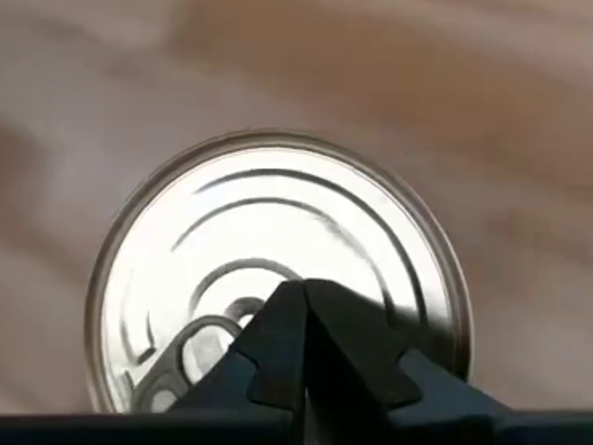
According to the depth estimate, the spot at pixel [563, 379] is 12.9 cm from the camera.
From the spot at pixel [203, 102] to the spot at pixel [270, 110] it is 2.3 cm.
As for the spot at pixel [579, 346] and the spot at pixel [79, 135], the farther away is the spot at pixel [79, 135].
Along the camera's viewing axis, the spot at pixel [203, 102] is 16.3 cm out.
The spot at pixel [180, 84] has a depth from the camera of 16.6 cm.
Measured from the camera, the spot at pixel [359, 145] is 14.8 cm away.
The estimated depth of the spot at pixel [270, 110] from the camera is 15.6 cm.
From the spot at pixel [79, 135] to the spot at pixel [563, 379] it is 16.0 cm.
